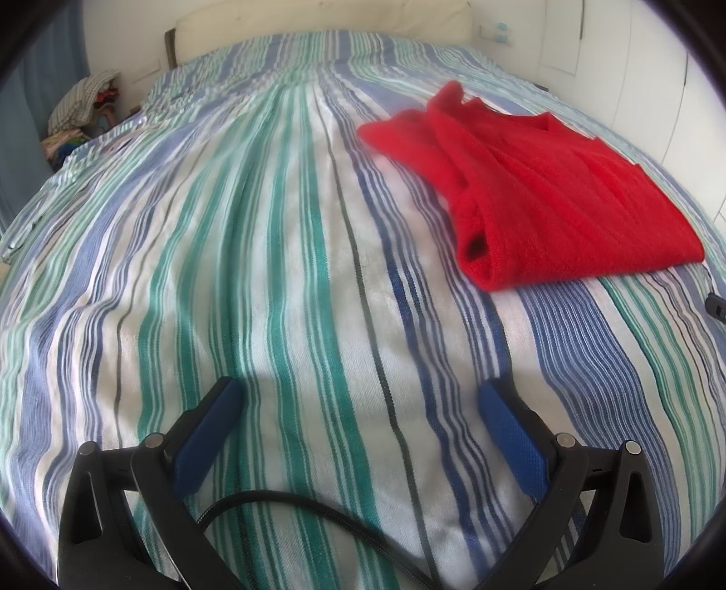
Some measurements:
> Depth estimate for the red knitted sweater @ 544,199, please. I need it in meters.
0.13 m
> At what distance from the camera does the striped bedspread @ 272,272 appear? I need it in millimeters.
117 mm
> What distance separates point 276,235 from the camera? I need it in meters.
0.13 m
